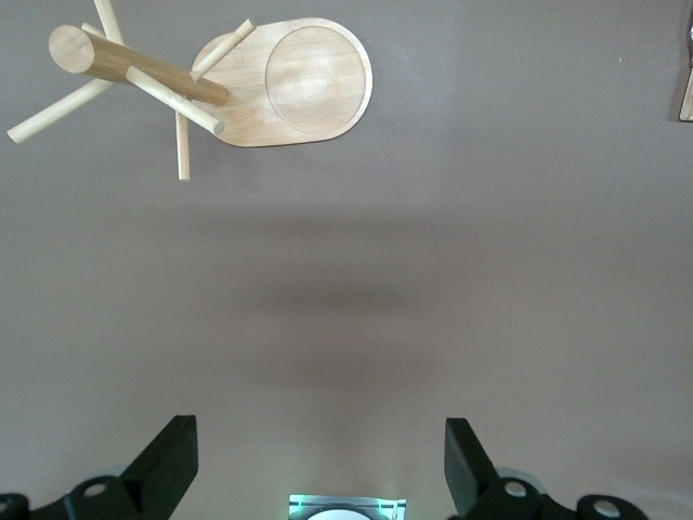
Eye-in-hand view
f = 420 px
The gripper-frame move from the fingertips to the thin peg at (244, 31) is 82 mm left, 246 mm up and 221 mm forward.
